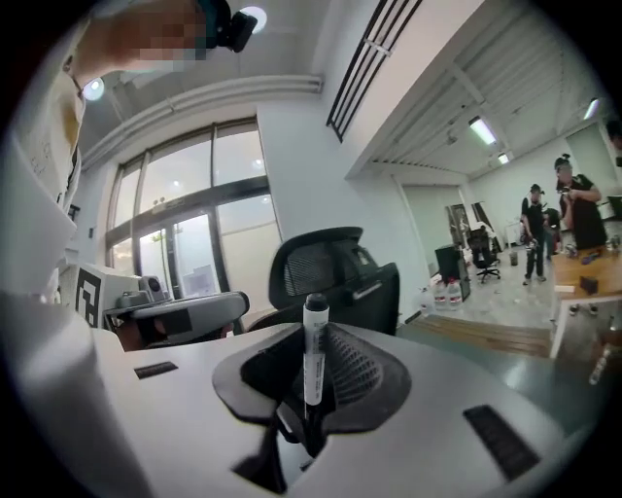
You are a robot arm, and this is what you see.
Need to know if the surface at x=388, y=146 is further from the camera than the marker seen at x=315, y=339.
yes
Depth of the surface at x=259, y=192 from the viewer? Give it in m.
That's 2.247 m.
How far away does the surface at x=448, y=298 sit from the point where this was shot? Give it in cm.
Looks like 202.7 cm.
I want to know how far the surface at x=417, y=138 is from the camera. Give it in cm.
About 182.8 cm.
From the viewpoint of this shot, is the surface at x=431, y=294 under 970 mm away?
no
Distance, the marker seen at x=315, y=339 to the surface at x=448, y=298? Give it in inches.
It comes to 124.9 in.
